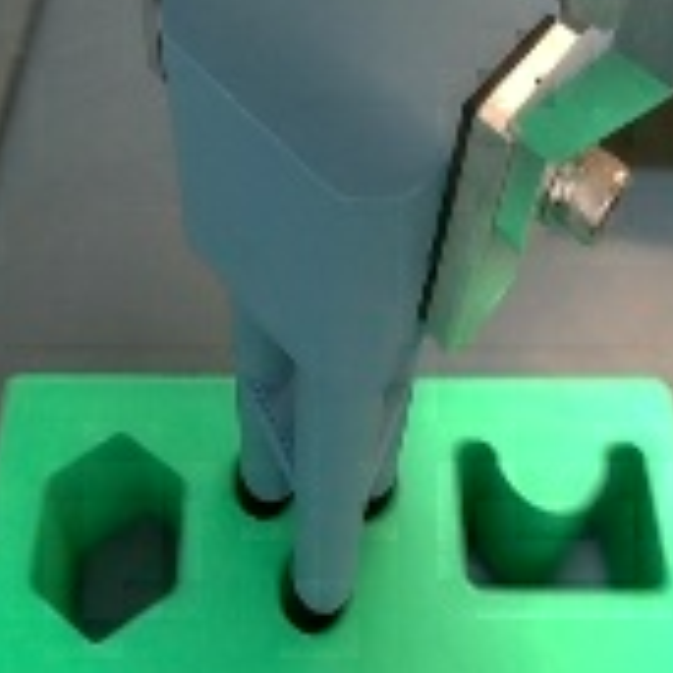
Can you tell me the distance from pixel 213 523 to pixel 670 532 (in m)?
0.14

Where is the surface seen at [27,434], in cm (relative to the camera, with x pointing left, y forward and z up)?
(10.5, 25.4, -2.5)

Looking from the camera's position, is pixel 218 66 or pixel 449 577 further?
pixel 449 577

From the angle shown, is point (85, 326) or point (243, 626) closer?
point (243, 626)

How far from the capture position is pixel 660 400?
0.27 meters

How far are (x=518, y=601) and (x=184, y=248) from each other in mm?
190

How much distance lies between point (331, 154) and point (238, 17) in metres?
0.03

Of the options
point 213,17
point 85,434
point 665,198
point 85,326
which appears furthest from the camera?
point 665,198

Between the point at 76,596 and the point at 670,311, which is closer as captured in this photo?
the point at 76,596

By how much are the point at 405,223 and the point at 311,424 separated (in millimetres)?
55

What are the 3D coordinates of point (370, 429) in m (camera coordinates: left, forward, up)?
(-0.007, 0.175, -0.016)

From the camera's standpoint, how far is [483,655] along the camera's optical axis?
0.23 metres

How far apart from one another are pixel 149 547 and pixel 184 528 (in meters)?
0.05

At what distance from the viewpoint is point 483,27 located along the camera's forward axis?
133 mm

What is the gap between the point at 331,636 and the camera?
0.23 meters

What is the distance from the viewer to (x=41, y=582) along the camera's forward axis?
244 millimetres

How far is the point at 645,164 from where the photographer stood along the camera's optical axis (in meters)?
0.37

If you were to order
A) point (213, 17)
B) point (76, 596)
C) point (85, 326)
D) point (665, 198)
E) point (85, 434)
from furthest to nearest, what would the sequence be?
point (665, 198)
point (85, 326)
point (76, 596)
point (85, 434)
point (213, 17)

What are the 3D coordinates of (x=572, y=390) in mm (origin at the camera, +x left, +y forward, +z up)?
(-78, 266, -13)

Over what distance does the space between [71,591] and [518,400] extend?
16.4 cm

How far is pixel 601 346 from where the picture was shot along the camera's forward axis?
0.33 metres

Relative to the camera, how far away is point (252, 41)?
13.1 centimetres

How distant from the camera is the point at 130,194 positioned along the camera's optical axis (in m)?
0.36
